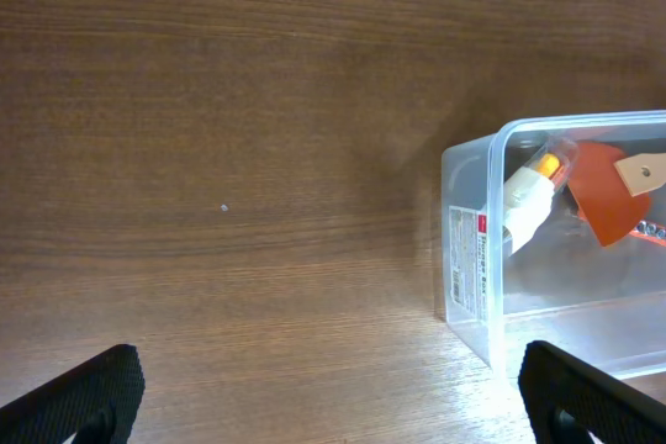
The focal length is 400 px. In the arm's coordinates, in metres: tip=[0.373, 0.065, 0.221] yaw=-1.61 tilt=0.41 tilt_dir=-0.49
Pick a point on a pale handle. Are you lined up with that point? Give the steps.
Pale handle: at (646, 170)
Going straight down, the gripper lands at: (279, 239)
Error right in the image ≈ 0.329 m
Error up in the image ≈ 0.062 m
Image right, in the arm's axes = (cos(yaw), sin(yaw)) = (cos(-1.61), sin(-1.61)) = (-0.039, -0.999)
Image up, in the arm's axes = (-sin(yaw), cos(yaw)) = (0.999, -0.039)
Move = error right × image right + error up × image up = 0.329 × (-0.039, -0.999) + 0.062 × (0.999, -0.039) = (0.049, -0.331) m
Goal = tip + move = (0.373, 0.065) + (0.049, -0.331) = (0.422, -0.266) m
Distance to move = √(0.049² + (-0.331)²) = 0.335 m
Lined up (within 0.02 m)? 0.335 ≥ 0.02, so no
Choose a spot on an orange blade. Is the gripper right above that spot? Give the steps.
Orange blade: at (613, 210)
Going straight down, the gripper lands at: (279, 239)
Error right in the image ≈ 0.286 m
Error up in the image ≈ 0.026 m
Image right, in the arm's axes = (cos(yaw), sin(yaw)) = (cos(-1.61), sin(-1.61)) = (-0.039, -0.999)
Image up, in the arm's axes = (-sin(yaw), cos(yaw)) = (0.999, -0.039)
Move = error right × image right + error up × image up = 0.286 × (-0.039, -0.999) + 0.026 × (0.999, -0.039) = (0.015, -0.287) m
Goal = tip + move = (0.373, 0.065) + (0.015, -0.287) = (0.388, -0.222) m
Distance to move = √(0.015² + (-0.287)²) = 0.287 m
Lined up (within 0.02 m)? 0.287 ≥ 0.02, so no
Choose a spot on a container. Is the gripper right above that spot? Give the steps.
Container: at (624, 301)
Going straight down, the gripper lands at: (279, 239)
Error right in the image ≈ 0.348 m
Error up in the image ≈ -0.068 m
Image right, in the arm's axes = (cos(yaw), sin(yaw)) = (cos(-1.61), sin(-1.61)) = (-0.039, -0.999)
Image up, in the arm's axes = (-sin(yaw), cos(yaw)) = (0.999, -0.039)
Move = error right × image right + error up × image up = 0.348 × (-0.039, -0.999) + (-0.068) × (0.999, -0.039) = (-0.082, -0.345) m
Goal = tip + move = (0.373, 0.065) + (-0.082, -0.345) = (0.291, -0.280) m
Distance to move = √((-0.082)² + (-0.345)²) = 0.355 m
Lined up (within 0.02 m)? 0.355 ≥ 0.02, so no
